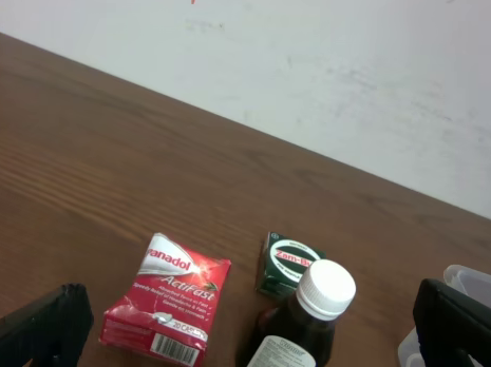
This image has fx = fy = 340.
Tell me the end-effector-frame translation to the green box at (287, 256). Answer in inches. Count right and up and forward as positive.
(+1.7, -5.6, +7.7)
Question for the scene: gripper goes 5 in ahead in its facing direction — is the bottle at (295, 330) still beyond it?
No
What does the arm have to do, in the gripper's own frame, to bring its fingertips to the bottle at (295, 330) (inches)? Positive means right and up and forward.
(+1.2, -3.9, +2.9)
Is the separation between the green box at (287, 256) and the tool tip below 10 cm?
No
